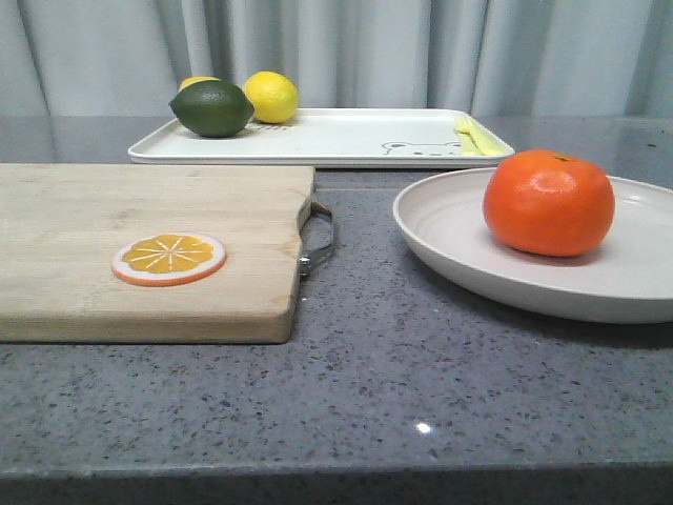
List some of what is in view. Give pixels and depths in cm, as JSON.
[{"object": "orange mandarin", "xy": [539, 201], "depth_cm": 28.0}, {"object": "beige round plate", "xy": [442, 218], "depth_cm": 36.3}, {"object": "grey curtain", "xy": [59, 58], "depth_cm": 73.8}, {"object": "green lime", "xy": [209, 108], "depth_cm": 57.3}]
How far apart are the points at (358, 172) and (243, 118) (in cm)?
17.9
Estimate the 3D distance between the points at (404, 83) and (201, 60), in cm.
28.9
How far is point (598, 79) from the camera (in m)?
0.765
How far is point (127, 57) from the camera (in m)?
0.715
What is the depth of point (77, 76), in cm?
74.7
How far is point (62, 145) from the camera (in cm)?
77.7
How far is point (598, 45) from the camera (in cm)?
75.5
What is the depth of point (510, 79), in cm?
76.4
